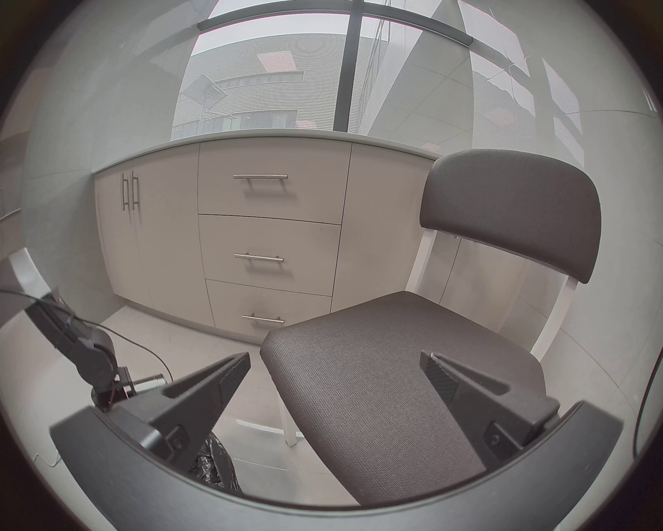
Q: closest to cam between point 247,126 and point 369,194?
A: Pretty sure it's point 369,194.
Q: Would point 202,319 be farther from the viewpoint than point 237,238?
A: yes
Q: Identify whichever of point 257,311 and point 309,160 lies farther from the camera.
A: My answer is point 257,311.
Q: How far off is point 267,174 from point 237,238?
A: 20.8 cm
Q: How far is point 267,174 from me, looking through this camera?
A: Looks like 42.9 cm.
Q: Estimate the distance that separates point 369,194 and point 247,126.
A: approx 90.1 cm
